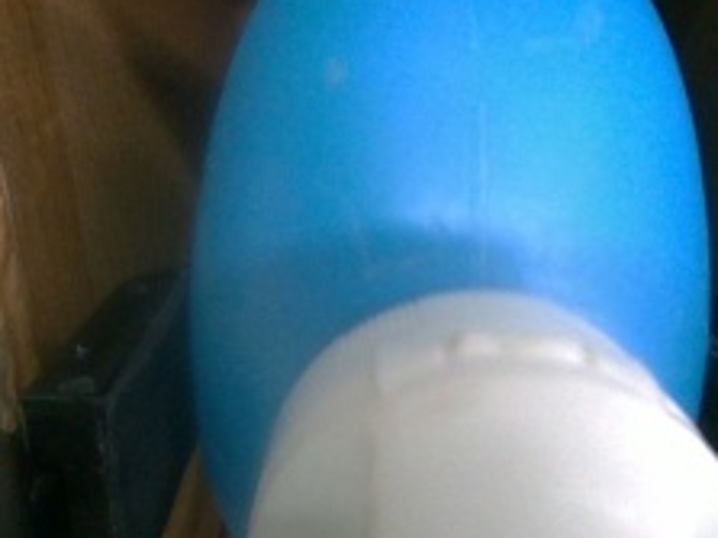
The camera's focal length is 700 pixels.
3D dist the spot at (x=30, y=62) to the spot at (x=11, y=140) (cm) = 1.1
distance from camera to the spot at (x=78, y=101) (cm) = 9.3
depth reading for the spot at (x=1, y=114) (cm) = 7.3
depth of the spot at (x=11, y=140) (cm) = 7.5
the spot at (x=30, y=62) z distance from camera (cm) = 8.0
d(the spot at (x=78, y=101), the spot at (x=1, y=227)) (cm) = 2.8
